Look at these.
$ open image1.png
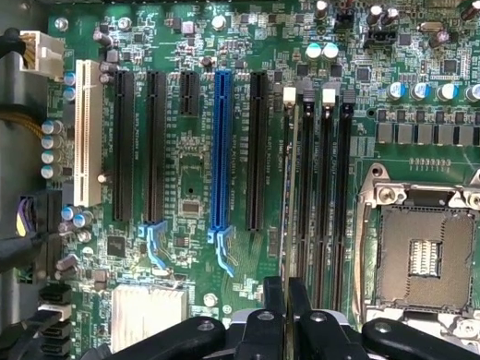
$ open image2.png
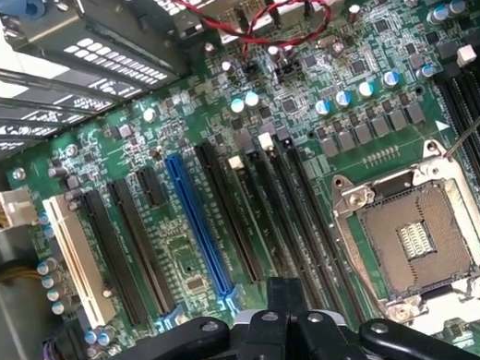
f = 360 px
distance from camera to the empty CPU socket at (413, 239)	8.4 inches
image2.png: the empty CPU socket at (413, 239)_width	2.0 inches
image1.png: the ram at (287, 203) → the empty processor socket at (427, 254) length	3.3 inches
